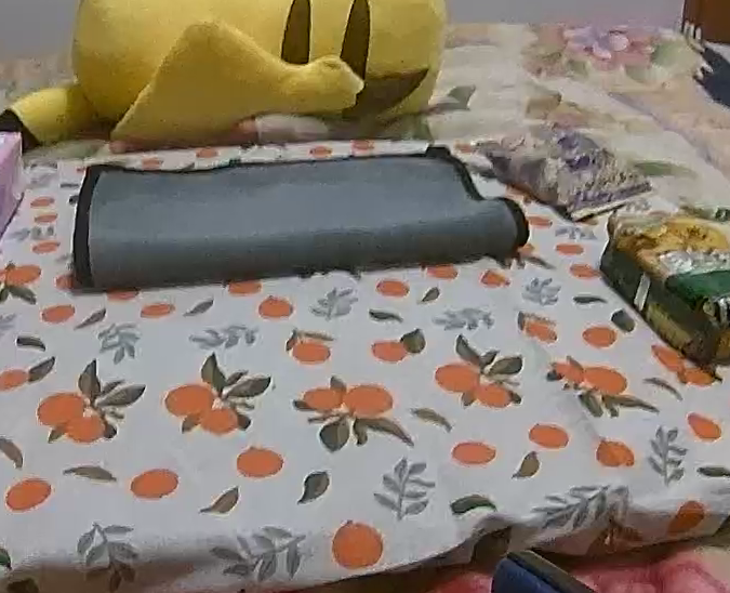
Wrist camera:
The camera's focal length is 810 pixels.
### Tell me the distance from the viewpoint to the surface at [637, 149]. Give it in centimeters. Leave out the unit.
82.5

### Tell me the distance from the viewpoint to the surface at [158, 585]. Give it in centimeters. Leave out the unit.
30.3

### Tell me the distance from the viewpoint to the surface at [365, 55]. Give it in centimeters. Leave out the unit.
78.7

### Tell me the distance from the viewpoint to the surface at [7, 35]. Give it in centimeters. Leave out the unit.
168.4

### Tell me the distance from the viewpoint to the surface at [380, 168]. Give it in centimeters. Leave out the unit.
66.0

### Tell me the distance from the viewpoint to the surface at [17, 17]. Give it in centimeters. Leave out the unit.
167.1

